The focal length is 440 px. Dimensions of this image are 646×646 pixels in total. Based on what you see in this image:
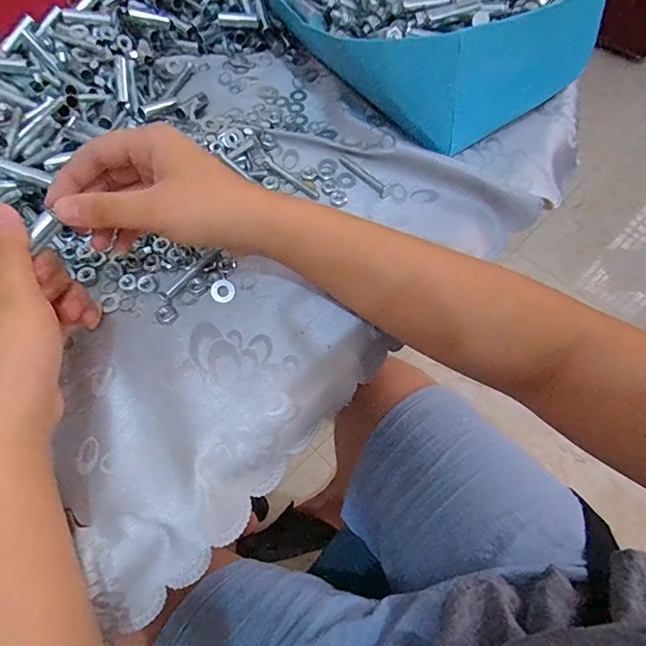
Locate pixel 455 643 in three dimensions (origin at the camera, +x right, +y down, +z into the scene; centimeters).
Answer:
(9.8, 23.7, 32.5)

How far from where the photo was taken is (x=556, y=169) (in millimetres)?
389

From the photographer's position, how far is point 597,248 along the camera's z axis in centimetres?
127.3

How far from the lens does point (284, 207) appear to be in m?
0.257

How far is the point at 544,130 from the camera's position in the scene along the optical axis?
39.7 cm

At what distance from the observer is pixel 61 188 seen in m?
0.249

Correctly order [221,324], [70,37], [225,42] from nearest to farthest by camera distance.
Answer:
[221,324] → [70,37] → [225,42]

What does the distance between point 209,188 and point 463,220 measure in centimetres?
20.7

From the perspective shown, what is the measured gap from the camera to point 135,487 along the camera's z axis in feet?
0.847

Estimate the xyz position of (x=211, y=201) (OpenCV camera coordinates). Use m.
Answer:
(-0.062, -0.068, 0.246)

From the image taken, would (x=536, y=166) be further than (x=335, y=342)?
Yes

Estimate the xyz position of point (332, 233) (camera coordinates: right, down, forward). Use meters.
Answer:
(0.006, -0.053, 0.261)

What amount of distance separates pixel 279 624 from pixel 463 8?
53.4 cm

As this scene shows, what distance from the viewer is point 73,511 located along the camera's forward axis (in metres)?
0.251

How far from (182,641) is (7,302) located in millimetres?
342

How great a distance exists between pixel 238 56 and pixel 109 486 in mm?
408

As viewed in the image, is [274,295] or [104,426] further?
[274,295]

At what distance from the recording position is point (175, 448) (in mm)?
268

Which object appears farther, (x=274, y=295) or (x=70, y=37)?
(x=70, y=37)

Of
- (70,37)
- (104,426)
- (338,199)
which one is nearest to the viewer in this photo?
(104,426)

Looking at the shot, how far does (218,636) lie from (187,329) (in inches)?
11.18

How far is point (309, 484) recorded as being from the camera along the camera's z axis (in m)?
0.972

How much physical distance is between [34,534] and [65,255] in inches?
7.95
